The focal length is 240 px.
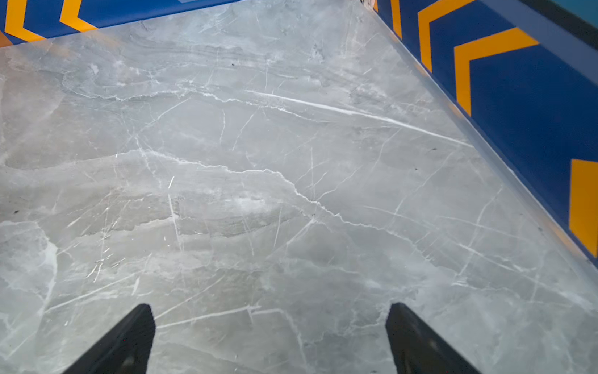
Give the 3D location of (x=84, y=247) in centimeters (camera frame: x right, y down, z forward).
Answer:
(-17.3, 4.6, 18.2)

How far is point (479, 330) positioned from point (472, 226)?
6.8 cm

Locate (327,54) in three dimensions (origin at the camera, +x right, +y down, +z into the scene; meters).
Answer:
(0.034, -0.154, 0.300)

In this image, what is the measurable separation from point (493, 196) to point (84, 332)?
1.044 ft

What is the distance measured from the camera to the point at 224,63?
0.291 metres

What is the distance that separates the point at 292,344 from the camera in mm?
159

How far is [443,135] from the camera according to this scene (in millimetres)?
241

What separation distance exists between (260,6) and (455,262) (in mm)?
389

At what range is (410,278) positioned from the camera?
18.1cm

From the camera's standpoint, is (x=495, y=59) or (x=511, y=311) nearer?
(x=511, y=311)

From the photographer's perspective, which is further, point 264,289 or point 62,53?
point 62,53

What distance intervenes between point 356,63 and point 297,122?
113mm

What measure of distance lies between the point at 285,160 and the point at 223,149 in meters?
0.062

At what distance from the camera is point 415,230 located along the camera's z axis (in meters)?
0.197

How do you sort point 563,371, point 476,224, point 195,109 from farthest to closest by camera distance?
point 195,109 > point 476,224 > point 563,371

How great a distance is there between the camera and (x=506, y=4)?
0.248m

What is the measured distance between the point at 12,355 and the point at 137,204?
0.116 m

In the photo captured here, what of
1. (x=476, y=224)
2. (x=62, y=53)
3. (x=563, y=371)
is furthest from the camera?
(x=62, y=53)

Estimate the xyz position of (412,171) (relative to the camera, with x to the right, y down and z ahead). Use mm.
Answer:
(97, -13, 222)

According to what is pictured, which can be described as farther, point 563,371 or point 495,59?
point 495,59

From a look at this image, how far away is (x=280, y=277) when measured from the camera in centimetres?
17.8

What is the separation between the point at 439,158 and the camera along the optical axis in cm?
22.9

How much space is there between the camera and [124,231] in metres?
0.189
